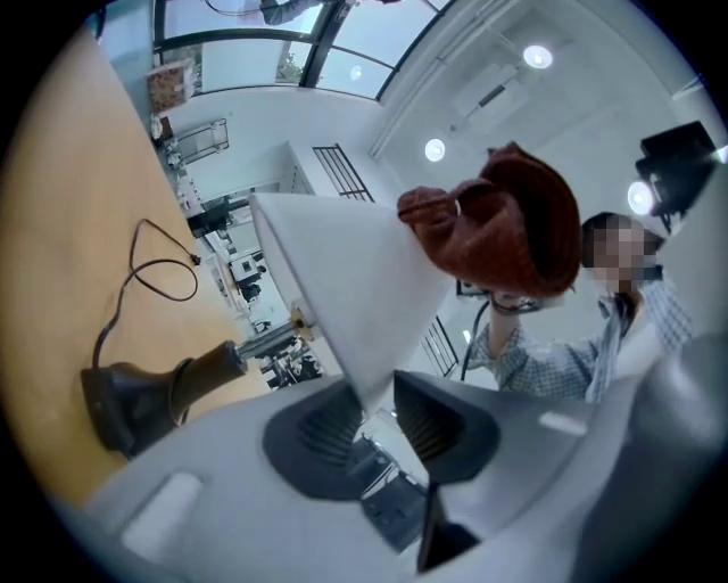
Distance, the point at x=334, y=318 to the point at x=374, y=293 in m?
0.031m
Distance, the point at x=294, y=246 to the point at x=366, y=142 in m?
5.110m
Distance, the point at x=215, y=350 to the point at x=240, y=247 in m?
6.088m
For this image, determine the depth of the point at x=366, y=142. [m]
3.584m
i need the depth for the point at x=247, y=248
[m]
4.710m
Depth reading at the point at x=334, y=318 in m?
0.091m
does the point at x=294, y=246 sit further than 0.041m away from the lens
Reply YES or NO.
YES
Tell me: the point at x=374, y=293 or the point at x=240, y=247, which is nearer the camera?
the point at x=374, y=293
